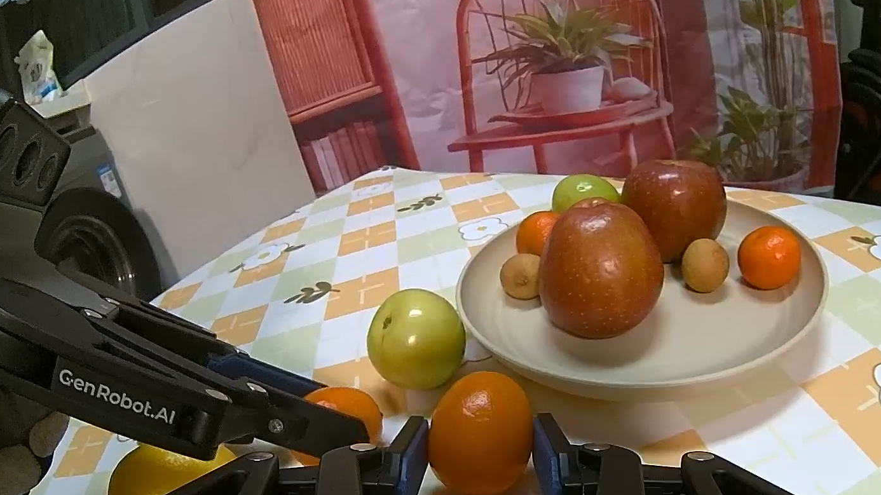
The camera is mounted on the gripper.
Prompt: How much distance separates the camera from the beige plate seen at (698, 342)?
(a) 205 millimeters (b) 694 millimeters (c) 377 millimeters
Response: a

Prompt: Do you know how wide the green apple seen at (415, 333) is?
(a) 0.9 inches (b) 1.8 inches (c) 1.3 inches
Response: b

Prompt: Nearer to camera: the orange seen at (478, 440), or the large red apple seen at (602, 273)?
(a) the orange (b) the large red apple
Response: a

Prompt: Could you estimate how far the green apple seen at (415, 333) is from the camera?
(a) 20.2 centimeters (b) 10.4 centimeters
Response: a

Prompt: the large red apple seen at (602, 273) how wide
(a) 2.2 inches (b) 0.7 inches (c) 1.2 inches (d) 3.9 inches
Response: a

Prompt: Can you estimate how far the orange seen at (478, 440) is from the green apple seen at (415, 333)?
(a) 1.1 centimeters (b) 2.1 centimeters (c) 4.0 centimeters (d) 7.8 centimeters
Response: d

